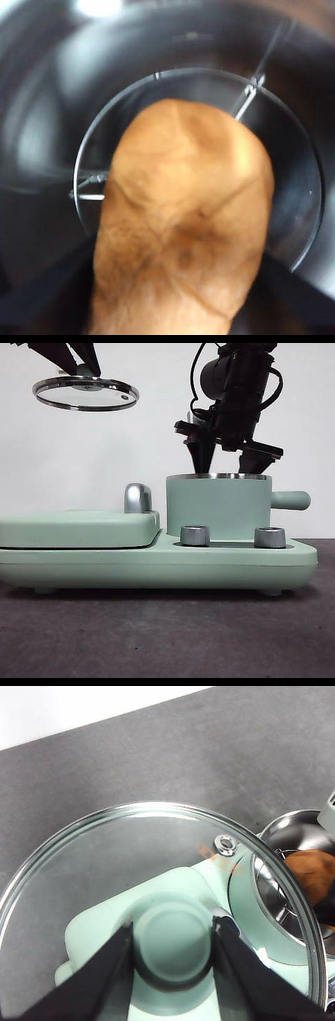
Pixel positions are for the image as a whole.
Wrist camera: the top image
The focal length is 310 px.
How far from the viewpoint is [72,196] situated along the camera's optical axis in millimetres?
177

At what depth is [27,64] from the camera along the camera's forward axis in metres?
0.140

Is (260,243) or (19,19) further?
(19,19)

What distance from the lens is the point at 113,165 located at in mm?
97

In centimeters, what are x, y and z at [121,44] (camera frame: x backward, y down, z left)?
(-14.7, -5.7, 2.1)

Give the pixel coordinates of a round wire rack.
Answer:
(298, 208)

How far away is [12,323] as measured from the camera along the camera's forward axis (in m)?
0.069

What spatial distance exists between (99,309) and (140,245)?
0.021 m

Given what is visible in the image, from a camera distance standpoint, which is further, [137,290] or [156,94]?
[156,94]

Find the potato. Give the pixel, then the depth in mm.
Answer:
[184,222], 86 mm

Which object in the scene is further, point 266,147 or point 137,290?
point 266,147

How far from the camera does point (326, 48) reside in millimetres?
138

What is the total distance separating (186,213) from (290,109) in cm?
10.6

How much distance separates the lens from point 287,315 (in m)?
0.080

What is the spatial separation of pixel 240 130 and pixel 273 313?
0.174 feet

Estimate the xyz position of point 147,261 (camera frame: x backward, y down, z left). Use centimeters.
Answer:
(-8.4, 2.5, 0.6)

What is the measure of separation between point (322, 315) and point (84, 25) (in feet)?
0.433

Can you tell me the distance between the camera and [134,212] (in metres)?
0.089

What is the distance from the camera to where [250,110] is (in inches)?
6.52
